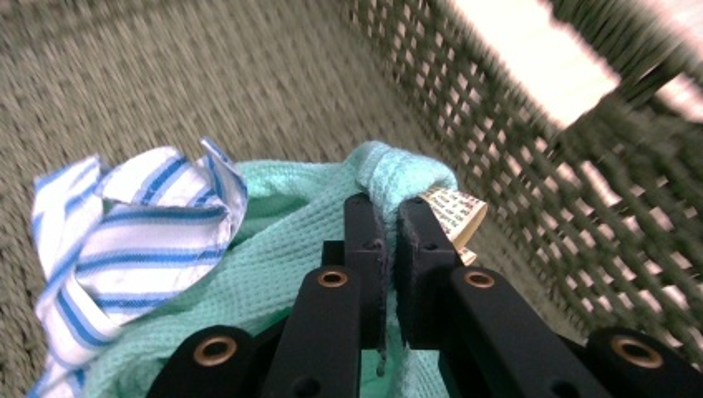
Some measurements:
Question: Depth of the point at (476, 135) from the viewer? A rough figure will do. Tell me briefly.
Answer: The camera is separated from the point at (476, 135) by 17 cm.

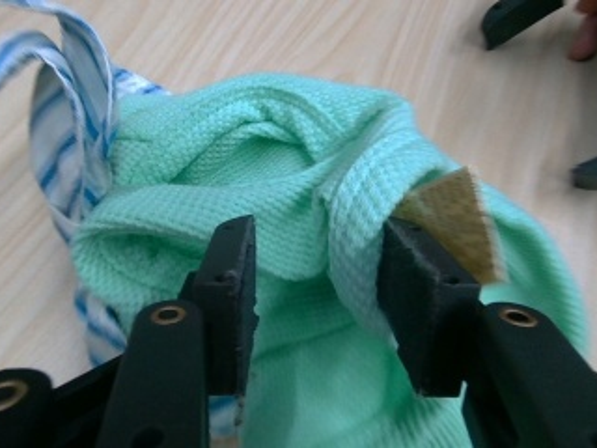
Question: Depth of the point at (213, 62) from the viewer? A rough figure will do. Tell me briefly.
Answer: The camera is separated from the point at (213, 62) by 20 cm.

